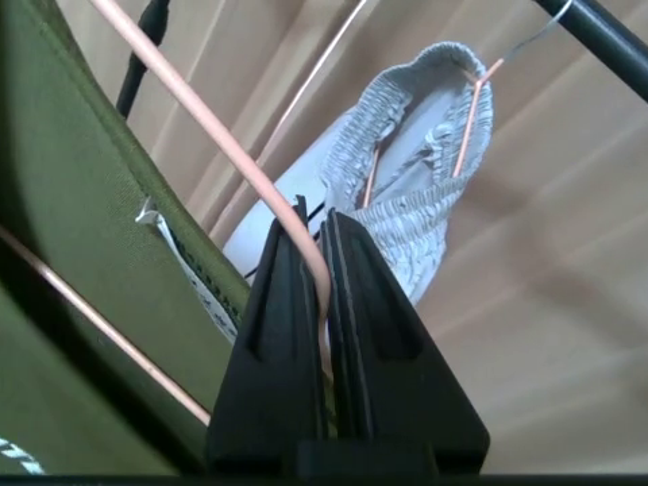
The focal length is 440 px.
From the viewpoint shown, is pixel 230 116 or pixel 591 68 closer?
pixel 591 68

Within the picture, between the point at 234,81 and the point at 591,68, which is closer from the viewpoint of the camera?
the point at 591,68

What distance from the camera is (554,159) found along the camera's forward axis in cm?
53.4

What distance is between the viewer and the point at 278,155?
0.744 meters

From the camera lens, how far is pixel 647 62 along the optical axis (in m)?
0.286

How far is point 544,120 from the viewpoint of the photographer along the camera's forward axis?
51.9cm

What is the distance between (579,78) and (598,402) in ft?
1.504

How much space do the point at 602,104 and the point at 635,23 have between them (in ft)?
0.252

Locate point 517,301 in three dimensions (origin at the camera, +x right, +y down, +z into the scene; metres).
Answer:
(0.272, 0.083, 0.648)

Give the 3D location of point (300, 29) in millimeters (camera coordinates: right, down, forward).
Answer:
(-35, -316, 650)

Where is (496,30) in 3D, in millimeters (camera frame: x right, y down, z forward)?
(185, -230, 493)

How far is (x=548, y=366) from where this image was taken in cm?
67.3

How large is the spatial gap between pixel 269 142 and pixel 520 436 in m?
0.652

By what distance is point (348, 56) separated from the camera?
59.5cm

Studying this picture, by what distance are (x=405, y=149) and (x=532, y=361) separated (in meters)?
0.432

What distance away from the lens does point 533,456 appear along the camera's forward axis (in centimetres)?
77.4

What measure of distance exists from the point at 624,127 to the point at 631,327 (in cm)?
25.9

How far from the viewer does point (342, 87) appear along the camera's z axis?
62.1cm

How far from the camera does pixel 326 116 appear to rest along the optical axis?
0.659 meters

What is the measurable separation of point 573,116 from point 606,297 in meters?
0.236
